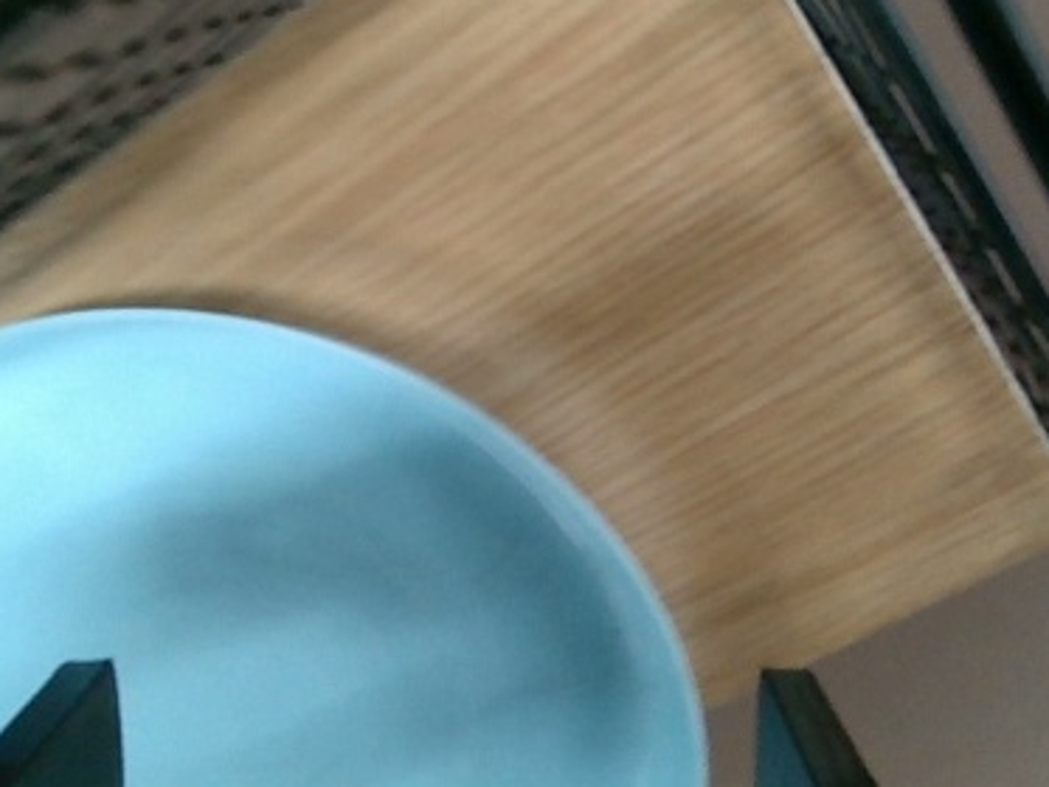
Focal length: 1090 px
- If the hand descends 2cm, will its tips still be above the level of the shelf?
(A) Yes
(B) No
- A
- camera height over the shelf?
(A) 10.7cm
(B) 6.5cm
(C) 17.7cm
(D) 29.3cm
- C
